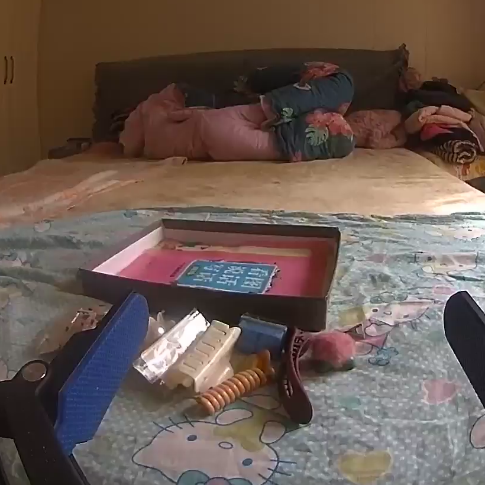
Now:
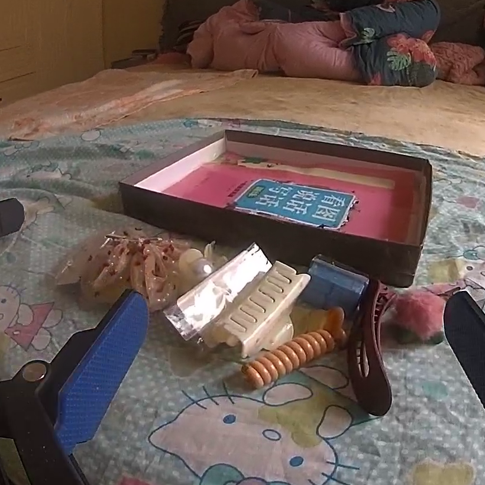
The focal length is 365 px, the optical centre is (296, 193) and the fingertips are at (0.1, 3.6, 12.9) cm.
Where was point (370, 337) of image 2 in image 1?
[290, 368]
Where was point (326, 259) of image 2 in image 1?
[252, 316]
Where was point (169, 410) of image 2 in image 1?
[145, 436]
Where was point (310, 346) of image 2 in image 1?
[247, 380]
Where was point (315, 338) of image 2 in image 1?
[250, 374]
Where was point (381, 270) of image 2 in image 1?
[298, 319]
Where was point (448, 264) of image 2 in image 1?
[356, 309]
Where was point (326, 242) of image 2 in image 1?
[253, 303]
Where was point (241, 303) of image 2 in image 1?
[189, 352]
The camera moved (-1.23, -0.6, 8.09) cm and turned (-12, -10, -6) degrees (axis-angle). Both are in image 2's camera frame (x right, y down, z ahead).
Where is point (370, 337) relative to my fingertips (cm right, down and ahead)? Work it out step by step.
Same point in image 1: (290, 368)
Lens distortion: too large to triangulate
Depth by eye ≈ 20.6 cm
Right of the camera ≈ 4.5 cm
Down from the camera ≈ 8.7 cm
Offset = (right, down, depth) − fingertips = (4.5, 8.7, 20.6) − (0.1, 3.6, 12.9) = (4.4, 5.1, 7.7) cm
Would closing now pinch that exact spot? no
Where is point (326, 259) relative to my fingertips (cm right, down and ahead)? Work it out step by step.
Same point in image 1: (252, 316)
Lens distortion: too large to triangulate
Depth by eye ≈ 26.5 cm
Right of the camera ≈ 2.3 cm
Down from the camera ≈ 4.9 cm
Offset = (right, down, depth) − fingertips = (2.3, 4.9, 26.5) − (0.1, 3.6, 12.9) = (2.2, 1.3, 13.6) cm
Would closing now pinch that exact spot? no
